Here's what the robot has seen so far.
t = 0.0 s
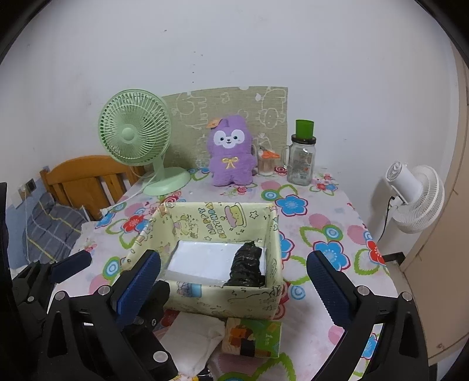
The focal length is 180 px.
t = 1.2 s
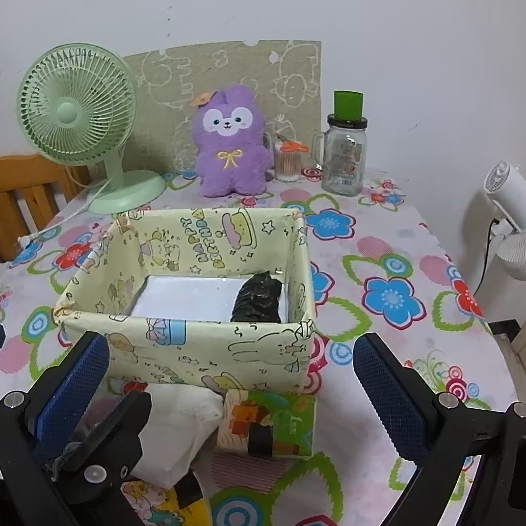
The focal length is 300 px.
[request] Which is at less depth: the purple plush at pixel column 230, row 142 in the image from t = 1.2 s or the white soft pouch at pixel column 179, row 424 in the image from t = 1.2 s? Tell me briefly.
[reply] The white soft pouch.
